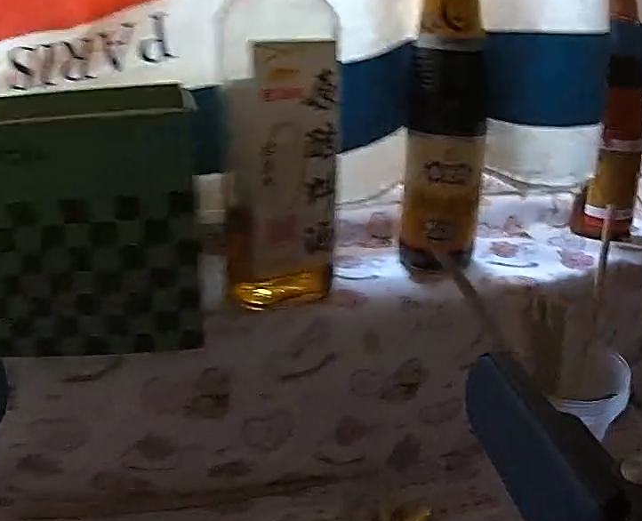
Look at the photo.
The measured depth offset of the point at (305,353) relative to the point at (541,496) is 259 millimetres.
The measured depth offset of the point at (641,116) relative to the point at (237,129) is 113 millimetres.
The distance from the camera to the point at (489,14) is 340 millimetres.
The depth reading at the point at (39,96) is 325 millimetres.
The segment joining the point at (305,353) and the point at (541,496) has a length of 263 millimetres.
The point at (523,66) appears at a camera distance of 335 millimetres.
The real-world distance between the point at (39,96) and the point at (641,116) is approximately 486 millimetres.
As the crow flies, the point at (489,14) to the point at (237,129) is 197 millimetres.
